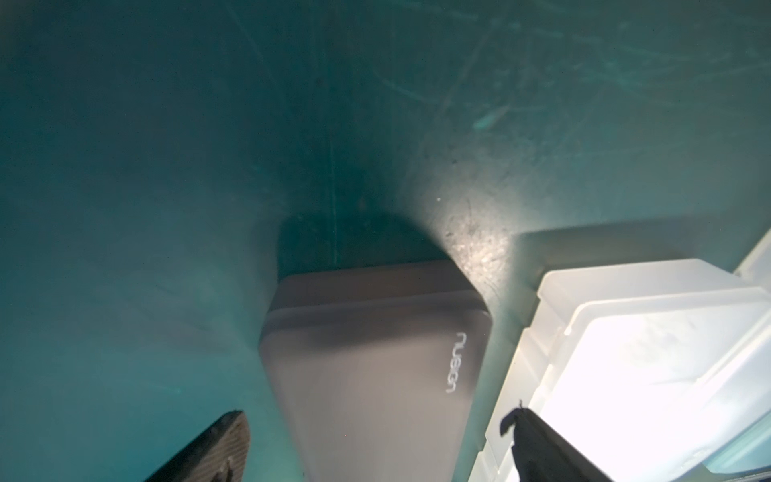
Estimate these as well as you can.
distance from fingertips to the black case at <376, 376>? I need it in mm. 18 mm away.
